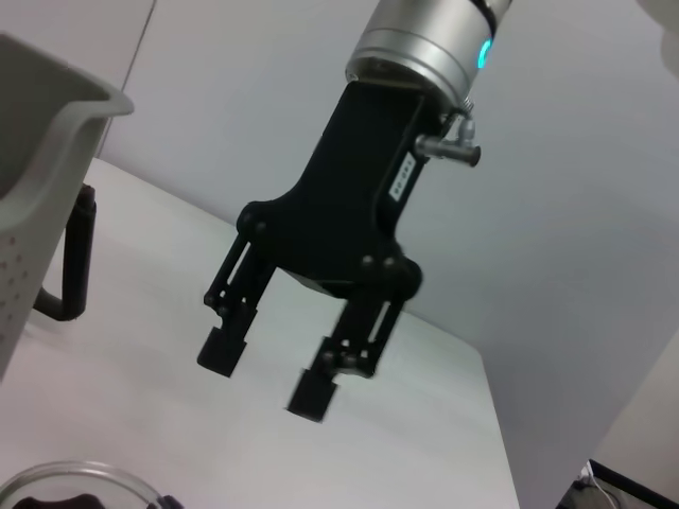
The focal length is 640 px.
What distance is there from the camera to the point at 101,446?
368 mm

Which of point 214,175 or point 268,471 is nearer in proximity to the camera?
point 268,471

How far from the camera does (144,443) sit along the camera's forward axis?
388 mm

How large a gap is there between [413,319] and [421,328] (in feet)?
0.069

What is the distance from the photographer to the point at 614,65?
0.782 metres

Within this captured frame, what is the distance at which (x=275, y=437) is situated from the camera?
1.494ft

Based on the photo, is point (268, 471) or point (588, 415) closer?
point (268, 471)

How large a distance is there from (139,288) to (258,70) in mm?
389

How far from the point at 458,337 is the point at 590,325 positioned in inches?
6.66

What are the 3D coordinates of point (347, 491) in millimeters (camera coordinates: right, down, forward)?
(10, 156, 436)

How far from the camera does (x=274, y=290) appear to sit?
723 millimetres

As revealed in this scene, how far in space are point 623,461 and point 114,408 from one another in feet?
8.181

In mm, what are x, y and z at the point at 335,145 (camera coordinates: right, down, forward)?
(2, -52, 297)

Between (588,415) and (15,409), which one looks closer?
(15,409)

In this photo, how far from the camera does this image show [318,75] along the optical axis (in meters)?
0.833

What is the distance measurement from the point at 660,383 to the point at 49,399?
244.3cm

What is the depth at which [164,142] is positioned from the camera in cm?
88.3

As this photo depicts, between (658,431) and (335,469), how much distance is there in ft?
7.733

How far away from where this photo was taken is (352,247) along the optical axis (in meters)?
0.282

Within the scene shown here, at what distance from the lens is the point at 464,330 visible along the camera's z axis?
88.1 cm

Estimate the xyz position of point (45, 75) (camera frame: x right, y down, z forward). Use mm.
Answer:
(-129, -83, 294)
